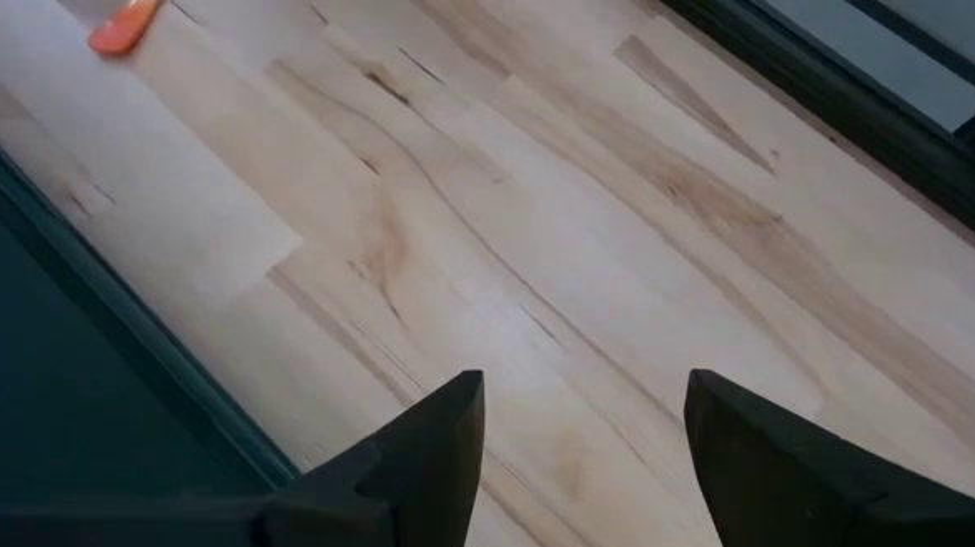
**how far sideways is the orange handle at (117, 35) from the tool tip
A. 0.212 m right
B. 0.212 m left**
B

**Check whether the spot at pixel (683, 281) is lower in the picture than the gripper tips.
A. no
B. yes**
A

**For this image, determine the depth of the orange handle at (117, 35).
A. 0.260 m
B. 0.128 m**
A

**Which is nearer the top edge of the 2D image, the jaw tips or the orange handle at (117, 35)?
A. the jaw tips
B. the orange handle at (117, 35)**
B

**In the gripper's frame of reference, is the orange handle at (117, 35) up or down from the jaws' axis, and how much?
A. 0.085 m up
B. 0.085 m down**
A

